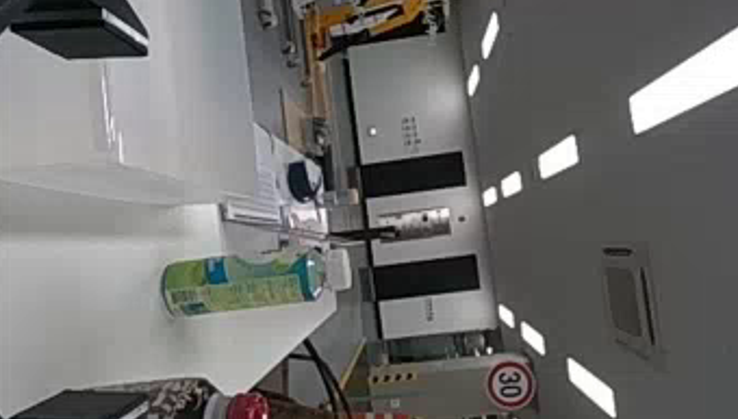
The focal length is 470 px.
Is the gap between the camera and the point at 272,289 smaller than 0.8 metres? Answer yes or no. yes
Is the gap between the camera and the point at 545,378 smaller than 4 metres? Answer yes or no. no
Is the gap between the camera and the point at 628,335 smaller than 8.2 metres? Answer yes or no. yes
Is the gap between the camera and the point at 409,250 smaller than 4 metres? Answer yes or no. no
